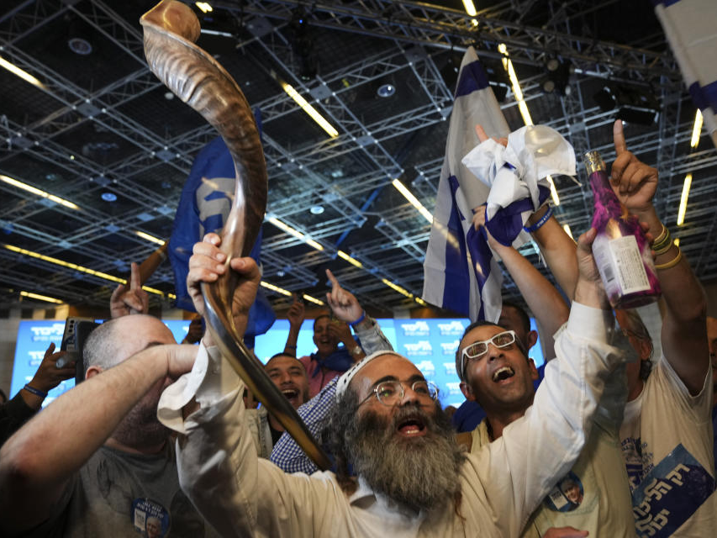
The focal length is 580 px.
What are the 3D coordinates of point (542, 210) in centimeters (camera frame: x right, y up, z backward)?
(56, 18, -178)

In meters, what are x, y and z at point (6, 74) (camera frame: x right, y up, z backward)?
(-4.37, 2.41, -7.24)

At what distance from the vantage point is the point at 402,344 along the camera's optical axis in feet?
44.9

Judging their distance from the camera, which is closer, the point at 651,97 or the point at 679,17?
the point at 679,17

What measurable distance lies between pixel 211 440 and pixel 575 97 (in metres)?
8.43

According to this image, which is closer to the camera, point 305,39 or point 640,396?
point 640,396

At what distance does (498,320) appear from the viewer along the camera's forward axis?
251 centimetres

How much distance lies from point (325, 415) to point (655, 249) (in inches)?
45.7

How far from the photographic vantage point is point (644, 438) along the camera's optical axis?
5.48ft

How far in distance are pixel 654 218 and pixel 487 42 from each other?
636cm

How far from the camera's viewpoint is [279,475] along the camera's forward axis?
141cm

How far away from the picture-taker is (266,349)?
1198 centimetres

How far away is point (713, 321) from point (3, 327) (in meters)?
15.9

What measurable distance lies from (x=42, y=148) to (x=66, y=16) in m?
2.90

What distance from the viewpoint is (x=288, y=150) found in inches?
358

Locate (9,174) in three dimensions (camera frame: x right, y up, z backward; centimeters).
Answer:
(-549, 149, -918)

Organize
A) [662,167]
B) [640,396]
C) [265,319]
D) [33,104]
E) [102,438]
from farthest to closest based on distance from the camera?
1. [662,167]
2. [33,104]
3. [265,319]
4. [640,396]
5. [102,438]

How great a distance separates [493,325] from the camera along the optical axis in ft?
6.66

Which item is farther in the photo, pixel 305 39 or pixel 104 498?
pixel 305 39

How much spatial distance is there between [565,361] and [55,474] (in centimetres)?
111

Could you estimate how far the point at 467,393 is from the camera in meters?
2.05

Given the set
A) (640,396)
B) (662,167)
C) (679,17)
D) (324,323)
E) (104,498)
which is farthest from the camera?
(662,167)

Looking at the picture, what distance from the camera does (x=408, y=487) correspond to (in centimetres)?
145
